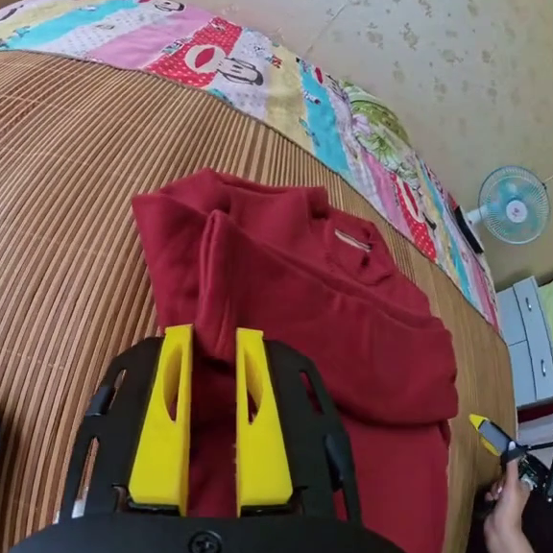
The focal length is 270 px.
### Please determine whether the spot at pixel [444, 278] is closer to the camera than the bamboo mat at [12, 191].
Nope

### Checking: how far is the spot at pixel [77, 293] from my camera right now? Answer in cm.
16.6 cm

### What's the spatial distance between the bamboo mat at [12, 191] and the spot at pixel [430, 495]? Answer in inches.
25.4 in

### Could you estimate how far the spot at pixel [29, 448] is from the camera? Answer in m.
0.098 m

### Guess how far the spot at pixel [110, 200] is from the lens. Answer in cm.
21.7 cm

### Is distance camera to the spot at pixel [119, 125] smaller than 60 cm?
Yep

